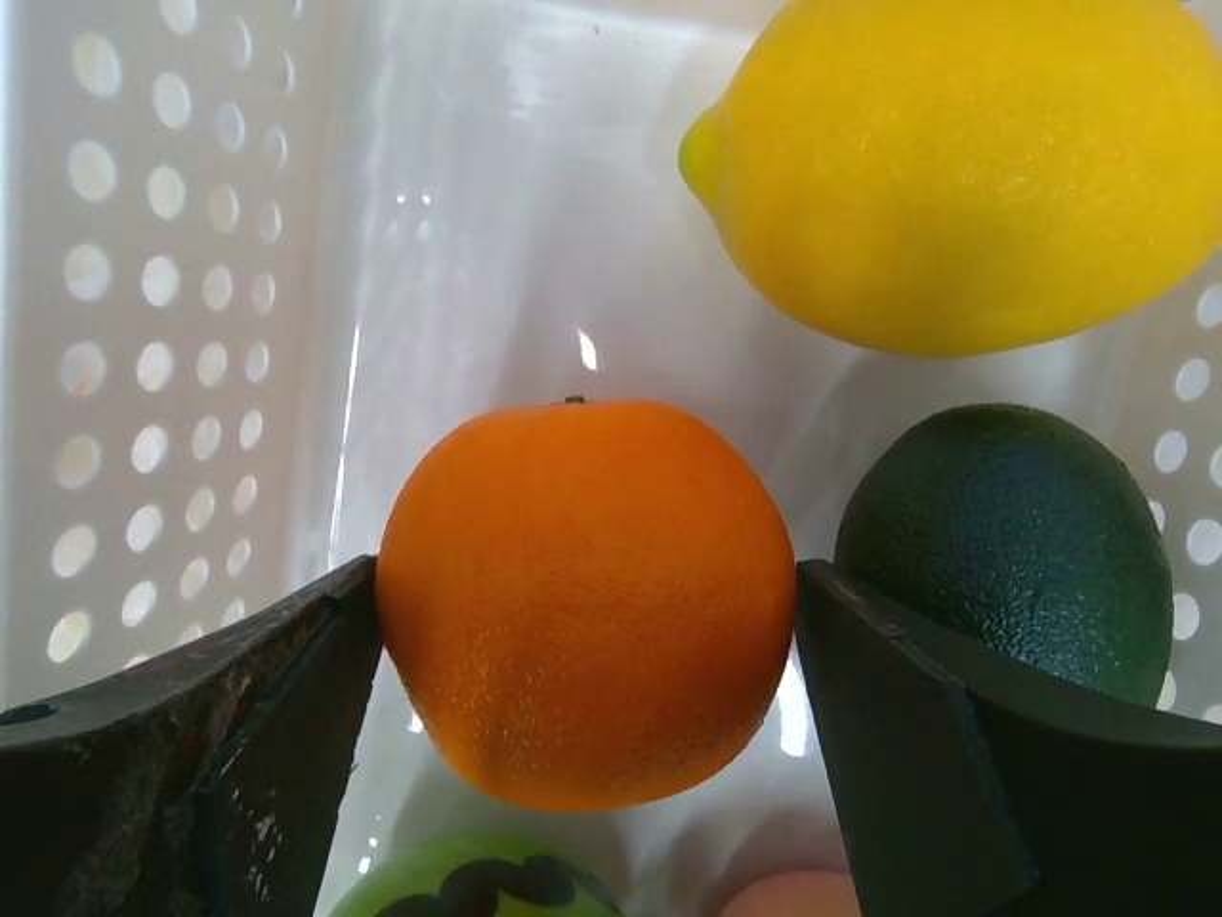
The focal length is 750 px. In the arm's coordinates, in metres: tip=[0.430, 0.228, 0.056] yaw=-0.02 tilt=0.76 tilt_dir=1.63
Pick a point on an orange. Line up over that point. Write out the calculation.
Orange: pixel (587, 558)
Spot straight below the gripper: (592, 566)
Offset right in the picture ~ 0.003 m
Offset up in the picture ~ 0.011 m
Picture right, in the arm's axes = (cos(yaw), sin(yaw)) = (cos(-0.02), sin(-0.02)) = (1.000, -0.020)
Picture up, in the arm's axes = (-sin(yaw), cos(yaw)) = (0.020, 1.000)
Move = offset right * picture right + offset up * picture up = 0.003 * (1.000, -0.020) + 0.011 * (0.020, 1.000) = (0.003, 0.011) m
New position = tip + move = (0.430, 0.228) + (0.003, 0.011) = (0.433, 0.239) m
Length of the move = sqrt(0.003**2 + 0.011**2) = 0.011 m
Lined up before the move (within 0.02 m)? 0.011 < 0.02, so yes
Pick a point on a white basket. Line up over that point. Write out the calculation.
White basket: pixel (312, 230)
Spot straight below the gripper: (592, 566)
Offset right in the picture ~ -0.067 m
Offset up in the picture ~ 0.070 m
Picture right, in the arm's axes = (cos(yaw), sin(yaw)) = (cos(-0.02), sin(-0.02)) = (1.000, -0.020)
Picture up, in the arm's axes = (-sin(yaw), cos(yaw)) = (0.020, 1.000)
Move = offset right * picture right + offset up * picture up = -0.067 * (1.000, -0.020) + 0.070 * (0.020, 1.000) = (-0.066, 0.071) m
New position = tip + move = (0.430, 0.228) + (-0.066, 0.071) = (0.364, 0.299) m
Length of the move = sqrt((-0.066)**2 + 0.071**2) = 0.097 m
Lined up before the move (within 0.02 m)? 0.097 >= 0.02, so no
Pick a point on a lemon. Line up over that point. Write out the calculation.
Lemon: pixel (936, 176)
Spot straight below the gripper: (592, 566)
Offset right in the picture ~ 0.053 m
Offset up in the picture ~ 0.067 m
Picture right, in the arm's axes = (cos(yaw), sin(yaw)) = (cos(-0.02), sin(-0.02)) = (1.000, -0.020)
Picture up, in the arm's axes = (-sin(yaw), cos(yaw)) = (0.020, 1.000)
Move = offset right * picture right + offset up * picture up = 0.053 * (1.000, -0.020) + 0.067 * (0.020, 1.000) = (0.054, 0.066) m
New position = tip + move = (0.430, 0.228) + (0.054, 0.066) = (0.484, 0.294) m
Length of the move = sqrt(0.054**2 + 0.066**2) = 0.085 m
Lined up before the move (within 0.02 m)? 0.085 >= 0.02, so no
